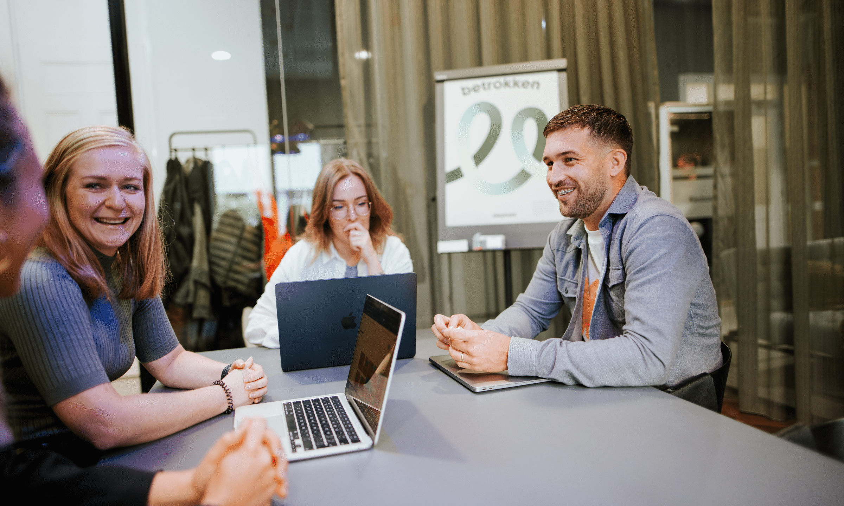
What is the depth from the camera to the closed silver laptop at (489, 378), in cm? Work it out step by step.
Opposite edges: (430, 357), (539, 382)
Physical size across the view ≈ 27.0 cm
Size in the image = √((539 − 430)² + (382 − 357)²) = 112 px
Focal length ≈ 490 px
Distance = focal length × physical size ÷ size in the image = 490 × 27.0 ÷ 112 = 118.1 cm
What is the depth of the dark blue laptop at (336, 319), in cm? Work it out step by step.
Opposite edges: (278, 327), (415, 316)
Physical size across the view ≈ 37.4 cm
Size in the image = √((415 − 278)² + (327 − 316)²) = 137 px
Distance = focal length × physical size ÷ size in the image = 490 × 37.4 ÷ 137 = 133.8 cm
